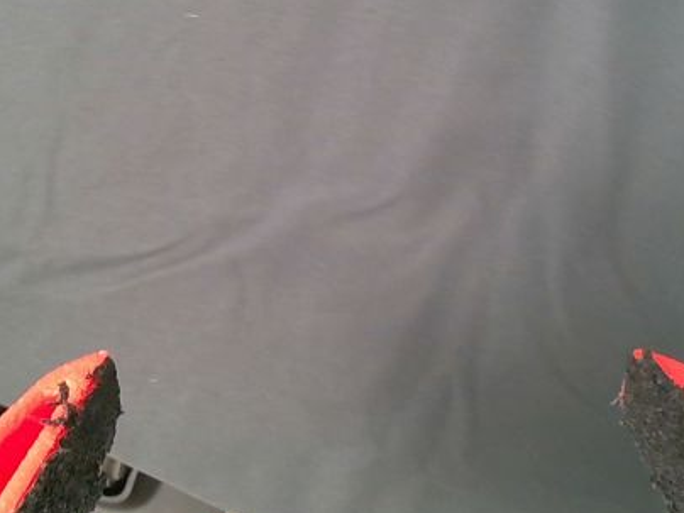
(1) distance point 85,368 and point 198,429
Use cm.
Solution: About 16.9 cm
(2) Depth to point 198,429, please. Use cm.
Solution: About 24.6 cm
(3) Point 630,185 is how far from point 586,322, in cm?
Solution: About 4.6 cm
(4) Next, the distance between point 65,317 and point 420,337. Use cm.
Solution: About 13.1 cm
